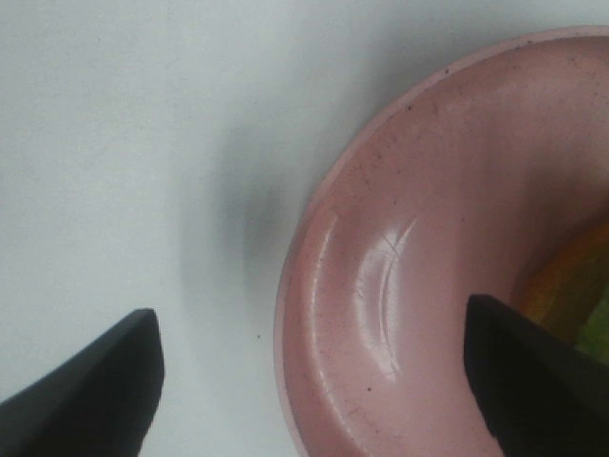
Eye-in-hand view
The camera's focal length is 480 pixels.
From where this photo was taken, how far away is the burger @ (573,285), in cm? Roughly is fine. Roughly 18 cm
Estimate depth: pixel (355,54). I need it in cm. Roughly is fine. Roughly 17 cm
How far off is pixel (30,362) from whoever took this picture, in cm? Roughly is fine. Roughly 19 cm
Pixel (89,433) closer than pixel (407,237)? Yep
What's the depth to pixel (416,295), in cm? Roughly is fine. Roughly 18 cm
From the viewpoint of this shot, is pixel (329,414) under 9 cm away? Nope
